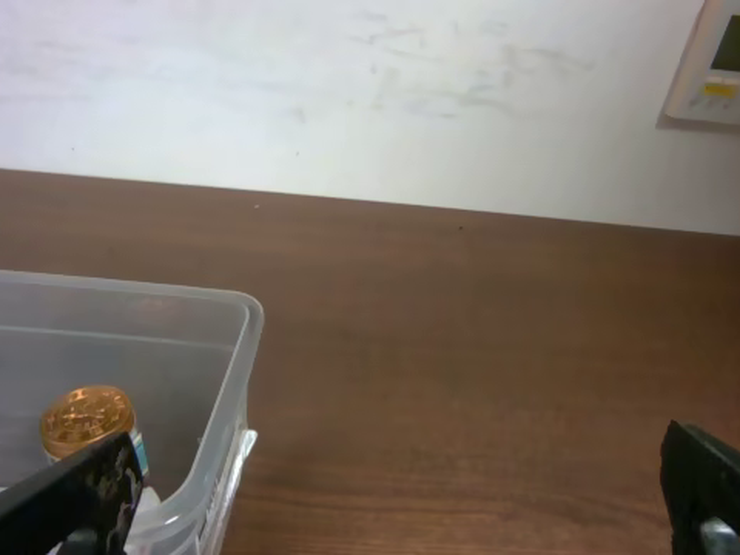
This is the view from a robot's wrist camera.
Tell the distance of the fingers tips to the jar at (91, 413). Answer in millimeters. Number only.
201
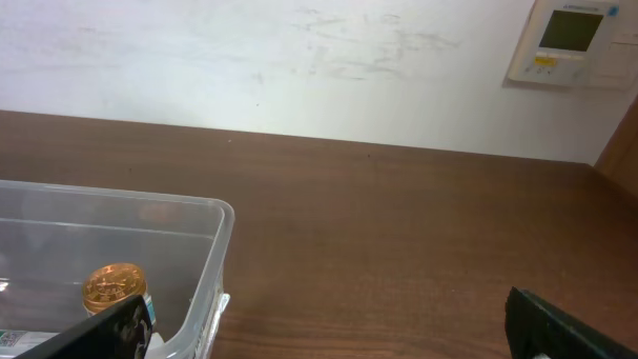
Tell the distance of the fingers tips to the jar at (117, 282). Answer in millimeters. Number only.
201
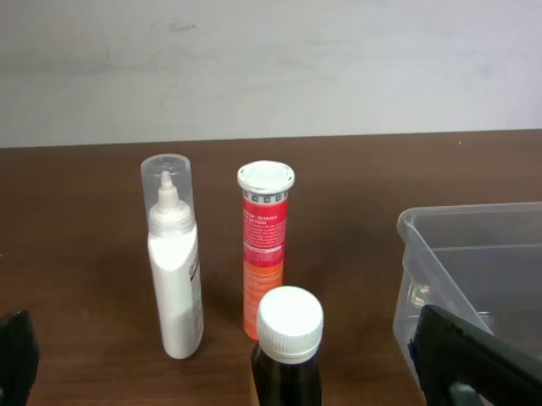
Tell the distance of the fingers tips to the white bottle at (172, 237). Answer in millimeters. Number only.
152
